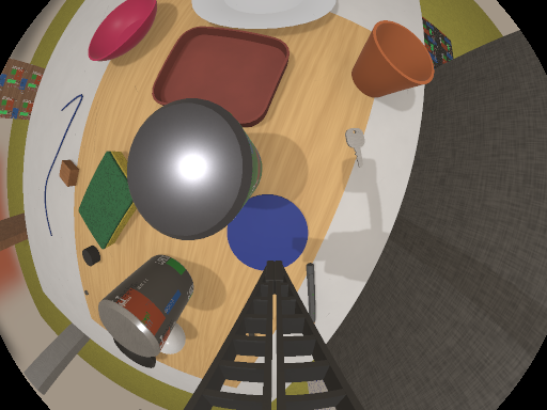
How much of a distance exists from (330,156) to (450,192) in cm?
37.1

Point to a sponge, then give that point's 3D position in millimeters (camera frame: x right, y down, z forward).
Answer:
(108, 200), at (-196, -6, 164)

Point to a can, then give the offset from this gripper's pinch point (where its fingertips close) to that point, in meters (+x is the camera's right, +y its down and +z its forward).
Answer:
(191, 169), offset (-0.039, -0.065, -0.060)

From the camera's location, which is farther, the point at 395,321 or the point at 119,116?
the point at 395,321

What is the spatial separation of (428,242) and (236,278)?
0.436 m

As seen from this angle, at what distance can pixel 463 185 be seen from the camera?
10.41 inches

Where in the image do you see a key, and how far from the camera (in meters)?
(356, 142), 0.182 meters

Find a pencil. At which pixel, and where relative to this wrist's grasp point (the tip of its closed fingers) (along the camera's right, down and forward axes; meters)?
(311, 290), offset (0.045, 0.055, 0.068)

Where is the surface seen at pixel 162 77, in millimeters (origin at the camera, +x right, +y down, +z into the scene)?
(-127, -147, 156)

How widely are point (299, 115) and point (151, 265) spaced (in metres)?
0.230

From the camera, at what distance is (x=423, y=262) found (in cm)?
33.6

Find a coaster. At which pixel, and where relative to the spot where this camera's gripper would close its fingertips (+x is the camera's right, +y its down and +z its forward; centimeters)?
[267,232], offset (-0.7, -2.0, 5.7)

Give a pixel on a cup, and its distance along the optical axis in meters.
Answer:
(401,52), 0.119 meters

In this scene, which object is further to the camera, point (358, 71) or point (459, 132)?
point (459, 132)

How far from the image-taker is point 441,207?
0.322 m

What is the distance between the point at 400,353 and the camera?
0.889 ft

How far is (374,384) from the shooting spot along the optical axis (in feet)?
0.901

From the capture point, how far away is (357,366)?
1.223 ft

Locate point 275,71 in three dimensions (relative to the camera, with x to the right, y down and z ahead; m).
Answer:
(0.002, -0.143, 0.166)

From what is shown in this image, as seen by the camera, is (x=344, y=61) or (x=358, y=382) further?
(x=358, y=382)

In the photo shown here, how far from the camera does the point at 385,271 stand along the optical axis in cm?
46.6

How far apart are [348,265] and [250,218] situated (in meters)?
0.133

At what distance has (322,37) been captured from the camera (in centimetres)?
15.9
